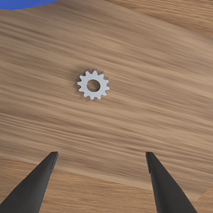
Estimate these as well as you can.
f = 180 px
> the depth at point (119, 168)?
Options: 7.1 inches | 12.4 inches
12.4 inches
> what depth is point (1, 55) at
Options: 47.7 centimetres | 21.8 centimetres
21.8 centimetres
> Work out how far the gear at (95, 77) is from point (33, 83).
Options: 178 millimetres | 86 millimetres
86 millimetres
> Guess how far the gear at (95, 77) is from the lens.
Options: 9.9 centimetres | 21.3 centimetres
21.3 centimetres
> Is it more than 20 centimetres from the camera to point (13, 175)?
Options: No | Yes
Yes
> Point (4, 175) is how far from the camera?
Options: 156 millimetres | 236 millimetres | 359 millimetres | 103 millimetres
359 millimetres
